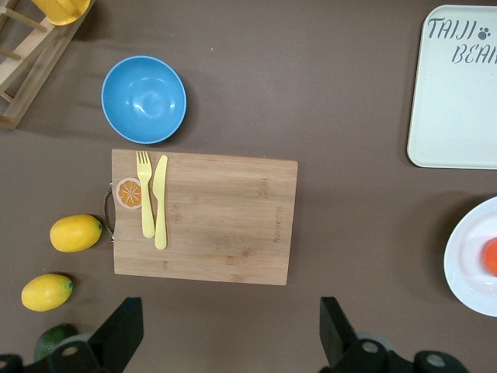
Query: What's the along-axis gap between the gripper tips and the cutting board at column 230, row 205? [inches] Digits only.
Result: 15.0
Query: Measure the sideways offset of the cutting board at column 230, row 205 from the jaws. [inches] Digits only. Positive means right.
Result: -1.1
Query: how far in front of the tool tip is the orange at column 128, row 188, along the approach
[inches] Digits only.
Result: 14.8
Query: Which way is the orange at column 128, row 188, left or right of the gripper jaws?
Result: left
